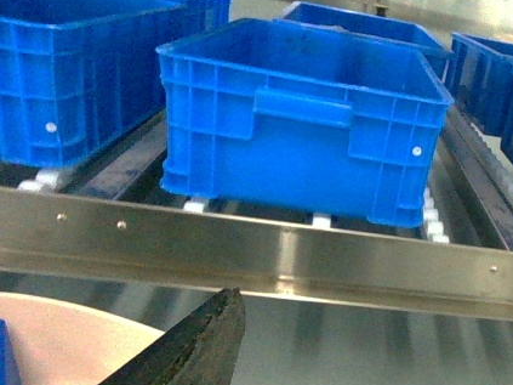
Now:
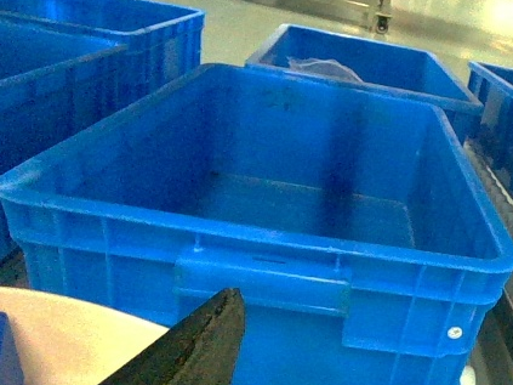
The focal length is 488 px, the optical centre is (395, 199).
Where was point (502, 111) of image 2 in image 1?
[476, 68]
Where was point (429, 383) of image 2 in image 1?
[402, 186]
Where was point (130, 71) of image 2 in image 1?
[185, 27]
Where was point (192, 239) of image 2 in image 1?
[263, 83]
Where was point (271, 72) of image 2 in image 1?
[292, 25]
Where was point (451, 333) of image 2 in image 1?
[415, 151]
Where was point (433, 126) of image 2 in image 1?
[414, 63]
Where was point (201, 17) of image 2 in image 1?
out of view
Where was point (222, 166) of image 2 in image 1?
hidden
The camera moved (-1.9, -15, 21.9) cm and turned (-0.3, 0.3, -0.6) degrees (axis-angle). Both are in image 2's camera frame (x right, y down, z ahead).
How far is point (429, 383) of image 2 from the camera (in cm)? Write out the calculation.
In image 1: (402, 186)
Lens distortion: small
With the camera's turn undone = (402, 186) rotated by (0.3, -0.3, 0.6) degrees = (400, 184)
Parallax in y = 184 - 383 = -199 px
Pixels from centre = 184 - 199 = -15 px
Depth = (focal length × move down - pixels from centre × move ahead) / parallax = (488 × (-15) - (-15) × 21.9) / (-199) = (-7320 - (-328.5)) / (-199) = -6991.5 / (-199) = 35.1 cm
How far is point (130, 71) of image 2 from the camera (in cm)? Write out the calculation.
In image 1: (185, 27)
Lens distortion: small
With the camera's turn undone = (185, 27) rotated by (0.3, -0.3, 0.6) degrees = (183, 22)
Parallax in x = 183 - 130 = 53 px
Pixels from centre = 183 - 395 = -212 px
Depth = (focal length × move right - pixels from centre × move ahead) / parallax = (488 × (-1.9) - (-212) × 21.9) / 53 = (-927.2 - (-4642.8)) / 53 = 3715.6 / 53 = 70.1 cm
